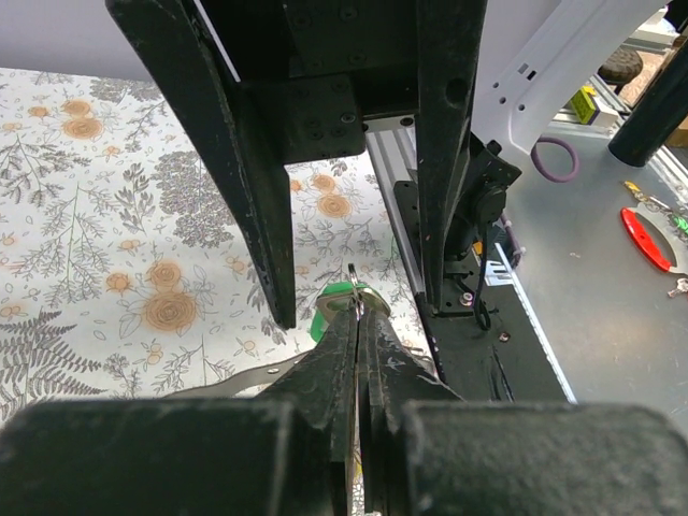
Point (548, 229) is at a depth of 60 centimeters.
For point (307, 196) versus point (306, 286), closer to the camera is point (306, 286).
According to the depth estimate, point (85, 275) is 43 centimeters from the camera.
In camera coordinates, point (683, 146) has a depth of 280 centimeters.
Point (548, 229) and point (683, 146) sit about 298 centimeters from each other.
